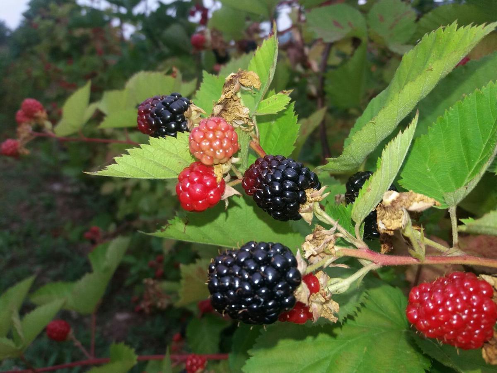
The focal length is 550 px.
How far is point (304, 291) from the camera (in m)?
0.133
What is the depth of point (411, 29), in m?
0.239
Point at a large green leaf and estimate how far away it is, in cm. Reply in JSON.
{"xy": [230, 226], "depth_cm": 17.6}
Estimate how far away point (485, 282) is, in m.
0.135
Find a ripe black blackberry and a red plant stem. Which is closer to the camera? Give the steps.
Ripe black blackberry: at (254, 282), depth ≈ 12.9 cm
Red plant stem: at (83, 139), depth ≈ 27.1 cm
Depths: 12.9 < 27.1
Answer: ripe black blackberry
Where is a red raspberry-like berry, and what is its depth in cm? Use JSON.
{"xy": [213, 141], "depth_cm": 14.2}
